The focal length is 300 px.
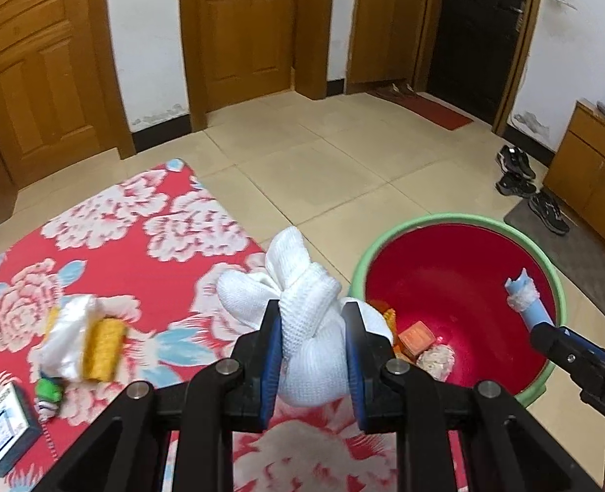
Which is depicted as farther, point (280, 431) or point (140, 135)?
point (140, 135)

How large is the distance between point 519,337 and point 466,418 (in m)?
0.35

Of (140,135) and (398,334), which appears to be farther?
(140,135)

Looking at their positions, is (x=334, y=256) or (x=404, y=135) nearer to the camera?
(x=334, y=256)

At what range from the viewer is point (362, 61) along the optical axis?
187.5 centimetres

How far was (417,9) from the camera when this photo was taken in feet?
5.60

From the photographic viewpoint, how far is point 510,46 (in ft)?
4.66

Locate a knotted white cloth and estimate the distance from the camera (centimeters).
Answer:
(306,300), 10.6 centimeters

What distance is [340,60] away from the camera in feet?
5.99

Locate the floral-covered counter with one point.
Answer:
(135, 212)

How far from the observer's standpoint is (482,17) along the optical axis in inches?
57.93

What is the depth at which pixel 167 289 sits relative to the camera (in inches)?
9.30

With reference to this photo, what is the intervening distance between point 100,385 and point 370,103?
2189mm

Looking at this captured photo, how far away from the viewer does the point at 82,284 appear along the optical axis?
0.761ft

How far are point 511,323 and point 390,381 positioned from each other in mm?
374

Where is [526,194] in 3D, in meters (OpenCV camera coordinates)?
(1.145, -0.252, 1.215)

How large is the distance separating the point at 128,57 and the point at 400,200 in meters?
1.46

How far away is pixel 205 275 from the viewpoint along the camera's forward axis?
0.810 feet

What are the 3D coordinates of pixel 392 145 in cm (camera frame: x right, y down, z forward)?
(48.6, -53.9, 151.4)
